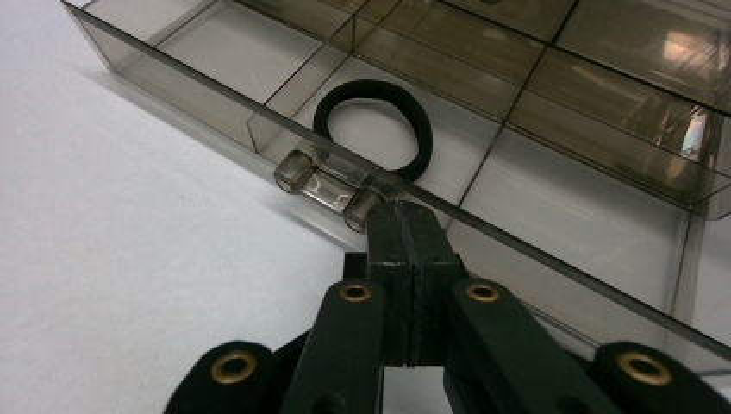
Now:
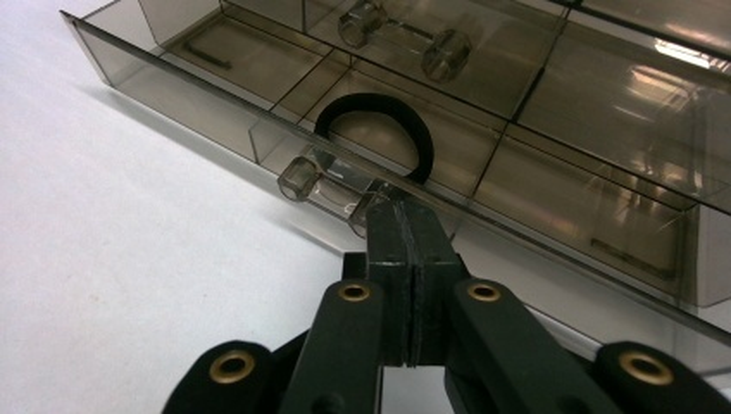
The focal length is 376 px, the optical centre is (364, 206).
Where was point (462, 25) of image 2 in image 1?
out of view
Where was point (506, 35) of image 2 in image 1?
out of view
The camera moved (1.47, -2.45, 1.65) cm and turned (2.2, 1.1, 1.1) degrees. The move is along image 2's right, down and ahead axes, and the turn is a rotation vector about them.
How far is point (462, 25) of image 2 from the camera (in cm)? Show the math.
Same point in image 1: out of view, so can't triangulate
Estimated depth: about 9.4 cm
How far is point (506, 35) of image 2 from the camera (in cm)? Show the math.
Same point in image 1: out of view, so can't triangulate
Estimated depth: about 9.1 cm
